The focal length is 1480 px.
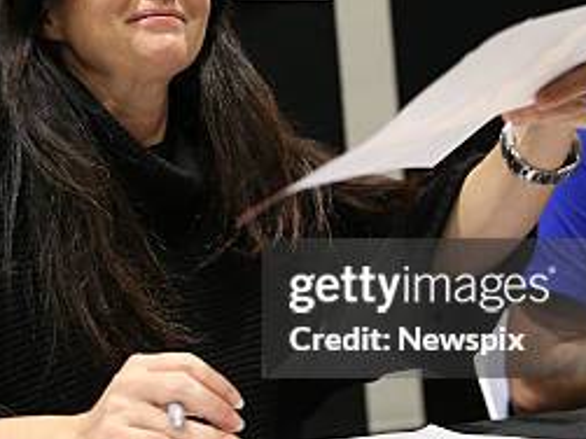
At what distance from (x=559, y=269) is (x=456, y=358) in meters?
0.20

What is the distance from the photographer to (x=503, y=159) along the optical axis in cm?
154

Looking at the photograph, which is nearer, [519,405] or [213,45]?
[519,405]

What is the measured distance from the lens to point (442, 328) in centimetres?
136

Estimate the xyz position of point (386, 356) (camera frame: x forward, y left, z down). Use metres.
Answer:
(1.32, -0.08, 0.12)

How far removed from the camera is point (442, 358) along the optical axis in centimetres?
136

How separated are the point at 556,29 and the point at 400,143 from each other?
0.15 meters

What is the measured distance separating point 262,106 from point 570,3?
106 inches

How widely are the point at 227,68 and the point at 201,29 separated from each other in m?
0.07

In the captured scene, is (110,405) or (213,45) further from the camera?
(213,45)

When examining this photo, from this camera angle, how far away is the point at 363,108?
587 centimetres

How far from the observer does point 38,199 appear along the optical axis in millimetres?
1596

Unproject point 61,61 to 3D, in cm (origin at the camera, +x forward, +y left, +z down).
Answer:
(181, 29, -20)

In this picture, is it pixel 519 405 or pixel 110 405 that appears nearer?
pixel 110 405

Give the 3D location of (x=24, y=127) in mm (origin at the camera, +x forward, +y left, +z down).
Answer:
(1651, 303, -104)

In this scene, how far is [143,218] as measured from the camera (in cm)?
170

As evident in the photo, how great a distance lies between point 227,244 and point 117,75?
25 centimetres

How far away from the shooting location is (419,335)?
1.35 m

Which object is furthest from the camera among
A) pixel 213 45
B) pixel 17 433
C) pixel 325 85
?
pixel 325 85

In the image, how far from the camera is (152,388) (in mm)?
1119

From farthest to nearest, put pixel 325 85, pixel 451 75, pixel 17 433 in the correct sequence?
pixel 325 85 → pixel 17 433 → pixel 451 75

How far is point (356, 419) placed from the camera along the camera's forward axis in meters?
4.01

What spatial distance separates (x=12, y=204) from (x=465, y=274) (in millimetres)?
484
